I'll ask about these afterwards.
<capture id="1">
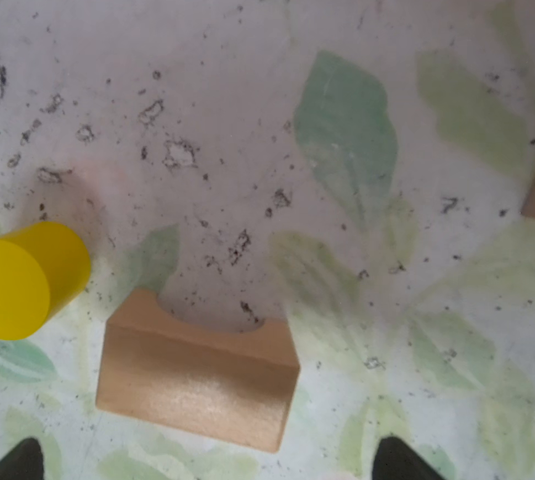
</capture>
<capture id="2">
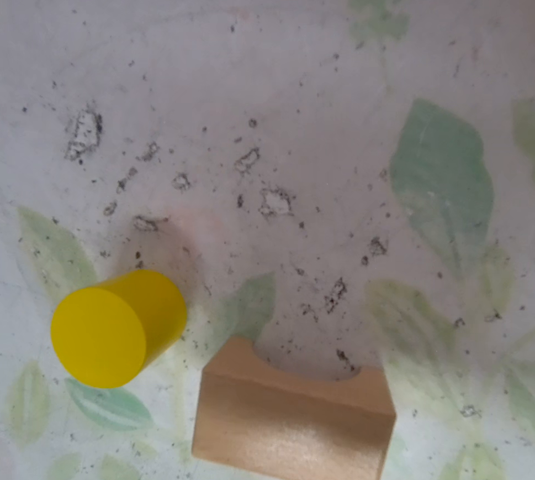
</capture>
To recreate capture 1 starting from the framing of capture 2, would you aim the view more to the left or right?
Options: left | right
right
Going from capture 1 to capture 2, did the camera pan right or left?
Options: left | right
left
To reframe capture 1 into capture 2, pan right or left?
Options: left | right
left
